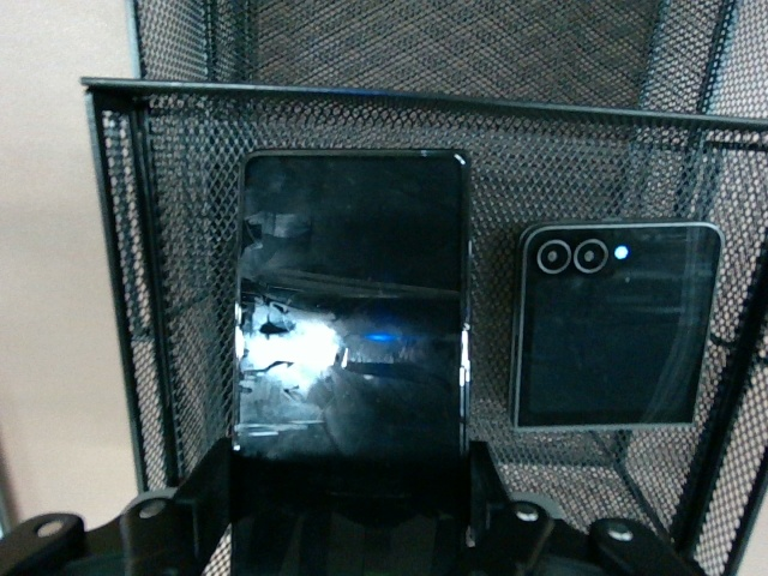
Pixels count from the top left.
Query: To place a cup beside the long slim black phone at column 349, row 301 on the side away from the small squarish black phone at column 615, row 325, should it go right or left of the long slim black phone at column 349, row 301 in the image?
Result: left
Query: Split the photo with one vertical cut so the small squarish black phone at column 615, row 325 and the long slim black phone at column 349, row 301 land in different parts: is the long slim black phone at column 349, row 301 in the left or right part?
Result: left
